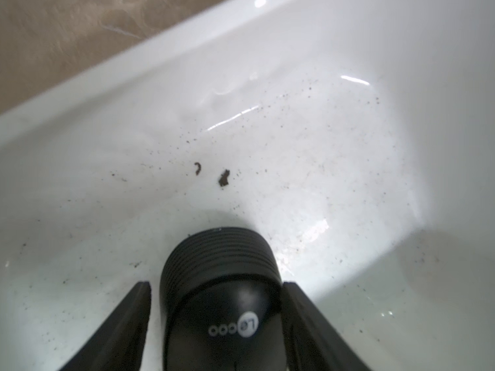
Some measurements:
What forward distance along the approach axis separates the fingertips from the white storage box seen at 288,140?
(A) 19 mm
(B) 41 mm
(B)
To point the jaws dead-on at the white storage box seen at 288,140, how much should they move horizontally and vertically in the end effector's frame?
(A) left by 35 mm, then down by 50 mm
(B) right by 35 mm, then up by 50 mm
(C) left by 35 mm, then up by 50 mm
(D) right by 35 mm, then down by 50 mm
(B)
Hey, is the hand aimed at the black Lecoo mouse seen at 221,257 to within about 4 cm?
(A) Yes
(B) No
(A)
